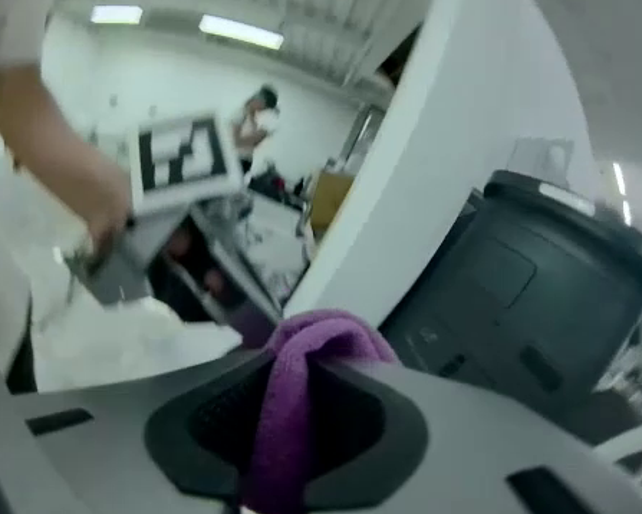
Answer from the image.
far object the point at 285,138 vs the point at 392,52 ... The point at 285,138.
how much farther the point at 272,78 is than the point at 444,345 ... 2.2 metres.
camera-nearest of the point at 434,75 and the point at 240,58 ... The point at 434,75.
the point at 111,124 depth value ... 2.4 metres.
